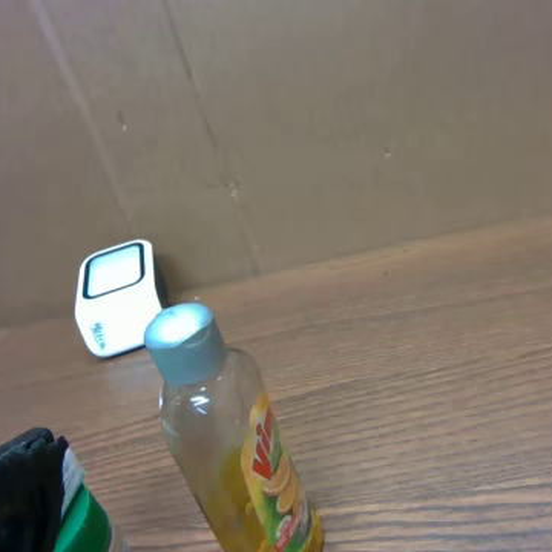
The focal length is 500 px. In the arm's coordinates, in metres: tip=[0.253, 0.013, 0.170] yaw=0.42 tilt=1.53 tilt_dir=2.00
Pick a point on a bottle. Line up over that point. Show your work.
Bottle: pixel (218, 423)
Where the gripper would land: below the image
Gap right in the image ≈ -0.068 m
Gap up in the image ≈ 0.096 m
Image right, in the arm's axes = (cos(yaw), sin(yaw)) = (cos(0.42), sin(0.42)) = (0.913, 0.408)
Image up, in the arm's axes = (-sin(yaw), cos(yaw)) = (-0.408, 0.913)
Move = gap right * image right + gap up * image up = -0.068 * (0.913, 0.408) + 0.096 * (-0.408, 0.913) = (-0.101, 0.060) m
New position = tip + move = (0.253, 0.013) + (-0.101, 0.060) = (0.152, 0.073) m
Length of the move = sqrt((-0.101)^2 + 0.060^2) = 0.117 m
Lined up before moving (within 0.02 m)? 0.117 >= 0.02, so no
